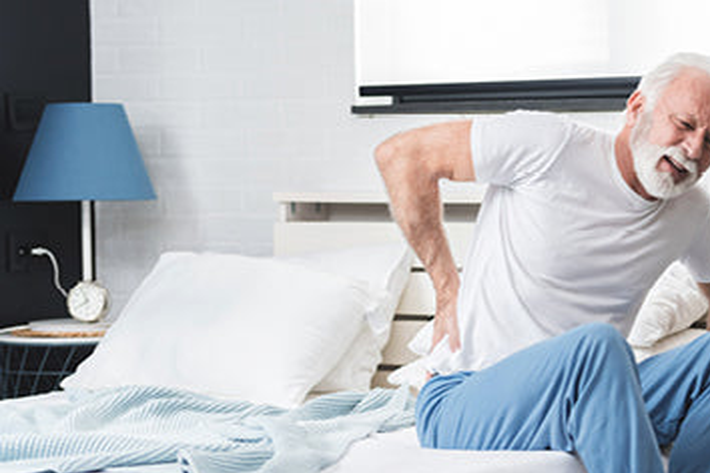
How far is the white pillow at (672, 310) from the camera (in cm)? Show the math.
Edge pixels: (627, 340), (698, 286)
Physical size ≈ 20.6 cm
Size in pixels = √((698 − 627)² + (340 − 286)²) = 89 px
Focal length ≈ 1530 px
Depth = focal length × physical size / size in pixels = 1530 × 20.6 / 89 = 354.1 cm
